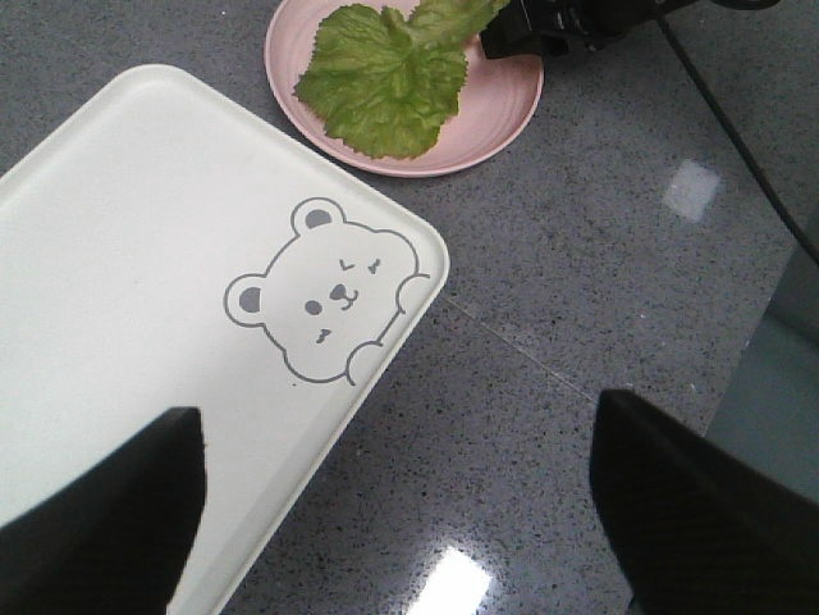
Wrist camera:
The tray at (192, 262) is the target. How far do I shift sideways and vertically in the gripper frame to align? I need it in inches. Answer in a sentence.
The sideways and vertical offset from the gripper's axis to the tray at (192, 262) is 4.8 inches left and 2.5 inches down.
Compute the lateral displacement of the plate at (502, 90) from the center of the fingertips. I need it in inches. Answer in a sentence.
The TCP must translate sideways to align with the plate at (502, 90), by 3.4 inches right.
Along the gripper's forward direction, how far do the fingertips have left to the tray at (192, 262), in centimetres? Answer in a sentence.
The remaining forward travel before the fingers are even with the tray at (192, 262) is 27.6 centimetres.
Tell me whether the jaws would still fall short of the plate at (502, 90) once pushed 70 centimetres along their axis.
no
